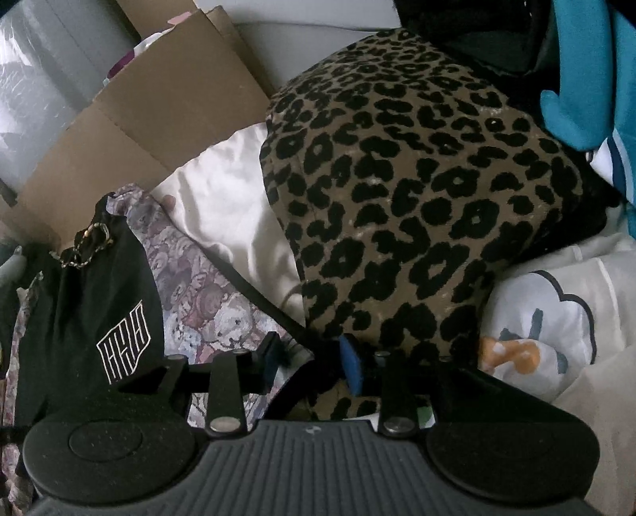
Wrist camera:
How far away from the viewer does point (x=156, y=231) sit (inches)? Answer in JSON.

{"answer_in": 12.1}

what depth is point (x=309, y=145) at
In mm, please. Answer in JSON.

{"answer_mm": 189}

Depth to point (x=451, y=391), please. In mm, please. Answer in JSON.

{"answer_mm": 67}

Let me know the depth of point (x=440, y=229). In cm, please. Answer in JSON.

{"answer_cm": 15.0}

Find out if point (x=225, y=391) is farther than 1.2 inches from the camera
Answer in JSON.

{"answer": true}

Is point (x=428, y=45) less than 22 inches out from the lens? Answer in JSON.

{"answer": true}

